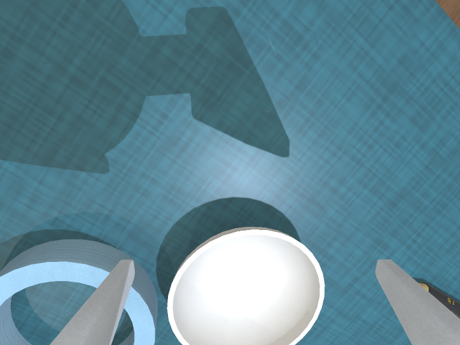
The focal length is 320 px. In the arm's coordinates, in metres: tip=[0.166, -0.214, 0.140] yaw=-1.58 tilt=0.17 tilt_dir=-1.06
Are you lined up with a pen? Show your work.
Pen: pixel (443, 299)
Spot straight below the gripper: (228, 197)
Gap right in the image ≈ 0.157 m
Gap up in the image ≈ -0.085 m
Image right, in the arm's axes = (cos(yaw), sin(yaw)) = (cos(-1.58), sin(-1.58)) = (-0.009, -1.000)
Image up, in the arm's axes = (-sin(yaw), cos(yaw)) = (1.000, -0.009)
Move = gap right × image right + gap up × image up = 0.157 × (-0.009, -1.000) + (-0.085) × (1.000, -0.009) = (-0.086, -0.156) m
New position = tip + move = (0.166, -0.214) + (-0.086, -0.156) = (0.080, -0.370) m
Length of the move = √((-0.086)² + (-0.156)²) = 0.178 m
Lined up (within 0.02 m)? 0.178 ≥ 0.02, so no
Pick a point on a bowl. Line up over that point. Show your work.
Bowl: pixel (246, 290)
Spot straight below the gripper: (228, 197)
Gap right in the image ≈ 0.012 m
Gap up in the image ≈ -0.065 m
Image right, in the arm's axes = (cos(yaw), sin(yaw)) = (cos(-1.58), sin(-1.58)) = (-0.009, -1.000)
Image up, in the arm's axes = (-sin(yaw), cos(yaw)) = (1.000, -0.009)
Move = gap right × image right + gap up × image up = 0.012 × (-0.009, -1.000) + (-0.065) × (1.000, -0.009) = (-0.065, -0.011) m
New position = tip + move = (0.166, -0.214) + (-0.065, -0.011) = (0.101, -0.225) m
Length of the move = √((-0.065)² + (-0.011)²) = 0.066 m
Already lined up (within 0.02 m)? 0.066 ≥ 0.02, so no
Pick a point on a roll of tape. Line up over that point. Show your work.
Roll of tape: pixel (76, 268)
Spot straight below the gripper: (228, 197)
Gap right in the image ≈ -0.083 m
Gap up in the image ≈ -0.026 m
Image right, in the arm's axes = (cos(yaw), sin(yaw)) = (cos(-1.58), sin(-1.58)) = (-0.009, -1.000)
Image up, in the arm's axes = (-sin(yaw), cos(yaw)) = (1.000, -0.009)
Move = gap right × image right + gap up × image up = -0.083 × (-0.009, -1.000) + (-0.026) × (1.000, -0.009) = (-0.025, 0.083) m
New position = tip + move = (0.166, -0.214) + (-0.025, 0.083) = (0.141, -0.131) m
Length of the move = √((-0.025)² + 0.083²) = 0.087 m
Already lined up (within 0.02 m)? 0.087 ≥ 0.02, so no
